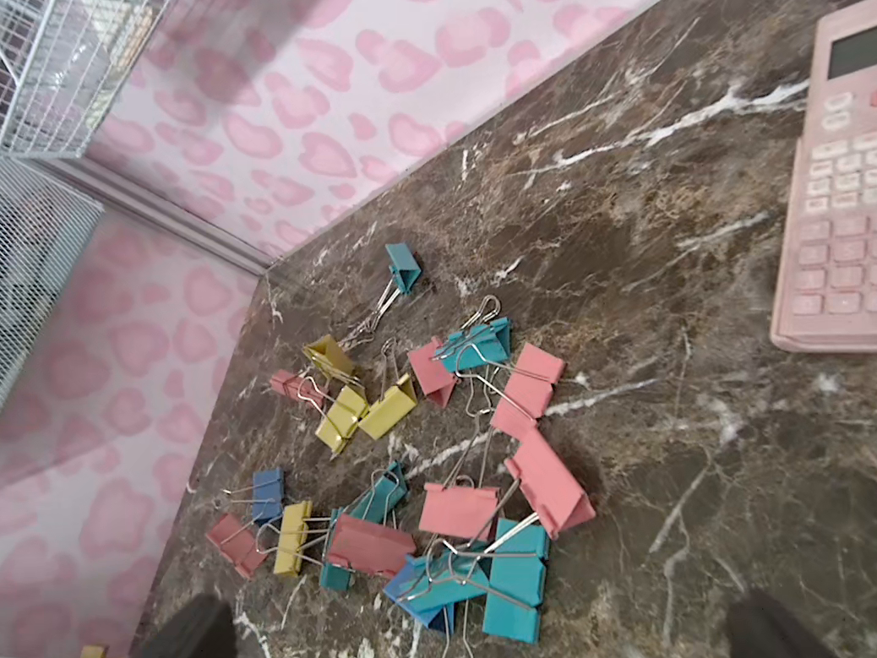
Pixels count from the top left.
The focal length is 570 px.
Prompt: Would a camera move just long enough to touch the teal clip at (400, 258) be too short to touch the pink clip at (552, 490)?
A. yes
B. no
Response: B. no

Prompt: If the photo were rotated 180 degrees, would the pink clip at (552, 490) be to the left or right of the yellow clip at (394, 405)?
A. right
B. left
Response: B. left

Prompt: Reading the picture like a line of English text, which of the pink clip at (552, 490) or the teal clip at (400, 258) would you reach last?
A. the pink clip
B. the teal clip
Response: A. the pink clip

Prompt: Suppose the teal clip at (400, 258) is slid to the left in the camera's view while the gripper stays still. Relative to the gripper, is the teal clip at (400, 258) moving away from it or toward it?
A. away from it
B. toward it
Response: A. away from it

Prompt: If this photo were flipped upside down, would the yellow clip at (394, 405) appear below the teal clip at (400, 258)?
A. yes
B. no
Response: B. no

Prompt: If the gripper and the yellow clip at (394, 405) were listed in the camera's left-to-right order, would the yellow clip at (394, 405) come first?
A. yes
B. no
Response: A. yes

